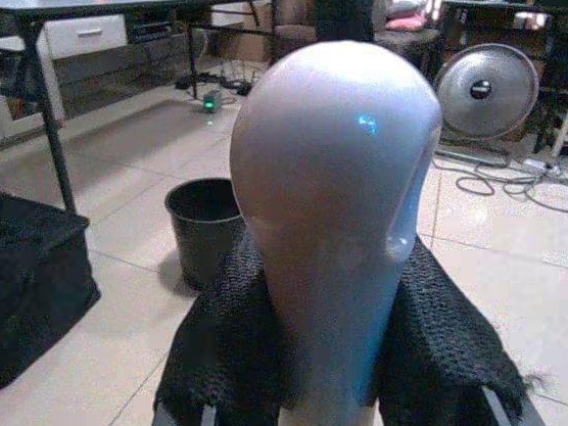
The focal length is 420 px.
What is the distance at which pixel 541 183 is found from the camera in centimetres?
170.0

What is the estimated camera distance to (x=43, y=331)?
0.887 m

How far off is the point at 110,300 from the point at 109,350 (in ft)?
0.521

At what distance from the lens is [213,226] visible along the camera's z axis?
952 millimetres

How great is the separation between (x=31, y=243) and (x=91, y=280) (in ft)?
0.684

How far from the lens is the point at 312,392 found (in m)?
0.072

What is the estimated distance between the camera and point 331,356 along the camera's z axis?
0.212ft

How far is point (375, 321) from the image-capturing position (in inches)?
2.46

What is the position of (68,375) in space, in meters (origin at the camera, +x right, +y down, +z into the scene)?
(-0.445, 0.336, 0.865)

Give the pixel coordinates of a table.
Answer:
(57, 2)

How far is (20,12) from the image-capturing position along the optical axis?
901 mm

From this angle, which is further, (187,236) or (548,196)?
(548,196)

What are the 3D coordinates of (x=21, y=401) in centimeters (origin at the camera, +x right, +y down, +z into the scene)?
(-51.2, 36.9, 81.8)

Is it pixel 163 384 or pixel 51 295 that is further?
pixel 51 295

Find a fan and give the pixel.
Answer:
(485, 88)

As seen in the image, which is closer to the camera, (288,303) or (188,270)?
(288,303)

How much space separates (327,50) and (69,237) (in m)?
0.965

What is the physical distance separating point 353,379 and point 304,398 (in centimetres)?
1.0

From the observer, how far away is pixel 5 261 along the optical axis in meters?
0.789
